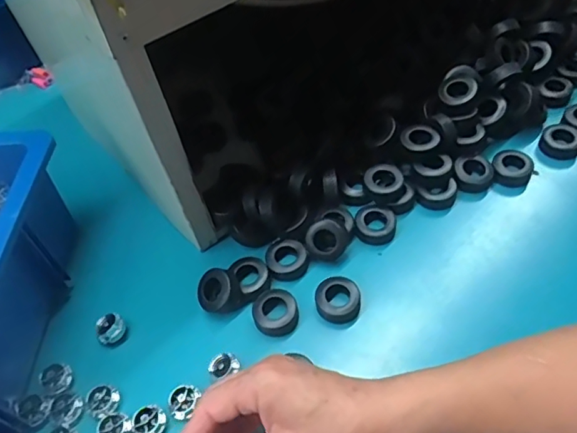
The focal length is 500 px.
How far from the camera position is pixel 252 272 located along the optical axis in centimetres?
45.4

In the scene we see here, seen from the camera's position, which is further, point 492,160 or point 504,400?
point 492,160

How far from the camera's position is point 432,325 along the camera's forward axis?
0.414 m

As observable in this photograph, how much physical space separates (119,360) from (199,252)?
4.81 inches

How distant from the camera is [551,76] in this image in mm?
593

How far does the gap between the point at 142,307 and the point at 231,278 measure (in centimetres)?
9.2

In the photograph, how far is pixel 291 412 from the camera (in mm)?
292

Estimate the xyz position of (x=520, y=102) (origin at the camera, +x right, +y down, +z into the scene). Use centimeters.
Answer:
(25.0, -12.2, 53.7)

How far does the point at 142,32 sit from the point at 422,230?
311 millimetres

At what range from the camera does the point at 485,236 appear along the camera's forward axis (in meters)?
0.467

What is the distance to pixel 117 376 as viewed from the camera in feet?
1.364

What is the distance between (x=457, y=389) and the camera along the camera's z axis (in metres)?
0.303

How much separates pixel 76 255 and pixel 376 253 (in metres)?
0.296

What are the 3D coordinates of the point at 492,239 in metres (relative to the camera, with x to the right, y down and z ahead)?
(0.189, 0.021, 0.462)

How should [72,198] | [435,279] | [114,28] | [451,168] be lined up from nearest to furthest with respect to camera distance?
[114,28] < [435,279] < [451,168] < [72,198]

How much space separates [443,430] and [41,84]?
67.2 cm

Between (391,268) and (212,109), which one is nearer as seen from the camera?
(391,268)

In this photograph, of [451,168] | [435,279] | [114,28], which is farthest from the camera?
[451,168]

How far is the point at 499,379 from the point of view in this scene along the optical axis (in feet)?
1.001

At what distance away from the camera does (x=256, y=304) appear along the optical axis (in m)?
0.423

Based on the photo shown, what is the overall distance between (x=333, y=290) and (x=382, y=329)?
0.052 meters

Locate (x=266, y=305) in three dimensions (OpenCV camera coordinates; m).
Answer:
(-0.018, 0.076, 0.424)

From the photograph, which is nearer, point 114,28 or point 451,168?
point 114,28
